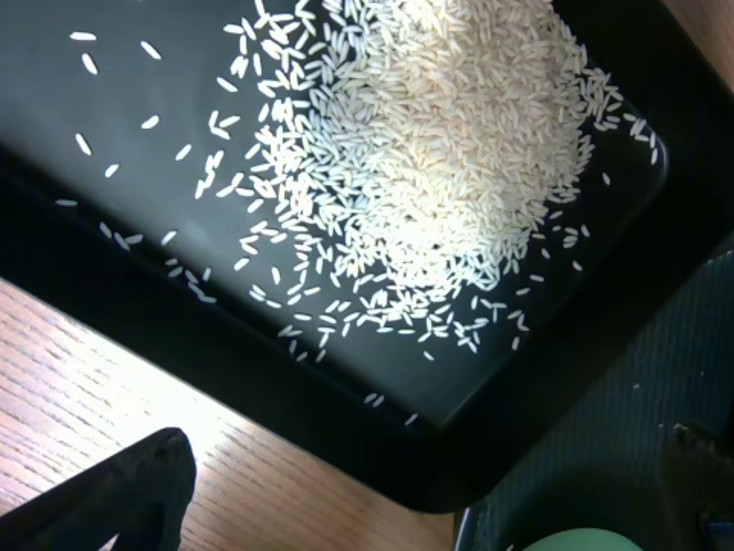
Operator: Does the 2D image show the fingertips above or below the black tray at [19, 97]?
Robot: below
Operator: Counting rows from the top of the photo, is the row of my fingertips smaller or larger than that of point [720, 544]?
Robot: smaller
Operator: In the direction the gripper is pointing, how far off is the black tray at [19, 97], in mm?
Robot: around 96 mm
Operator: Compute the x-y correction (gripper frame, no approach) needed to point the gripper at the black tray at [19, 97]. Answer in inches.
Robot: 5.2 in left and 2.1 in up
